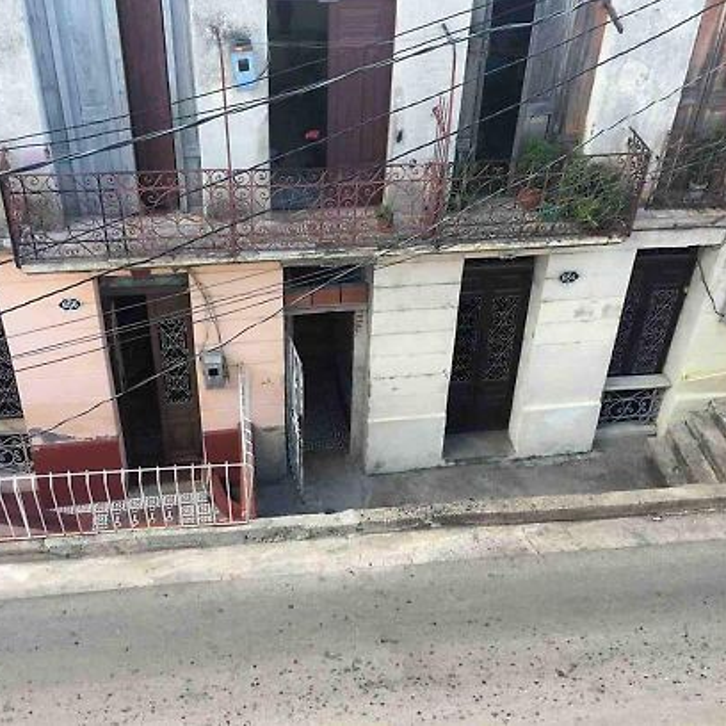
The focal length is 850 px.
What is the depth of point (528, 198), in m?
9.727
